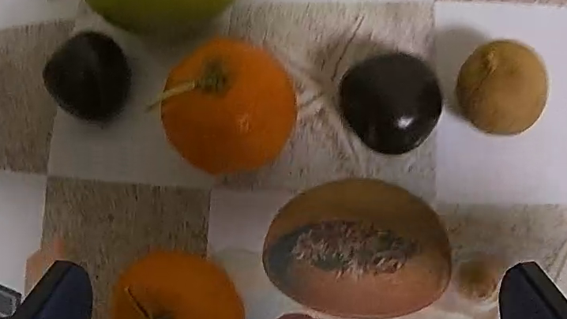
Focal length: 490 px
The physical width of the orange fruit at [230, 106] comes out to 0.035 m.
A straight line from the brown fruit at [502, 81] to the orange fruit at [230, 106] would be 0.066 m long.
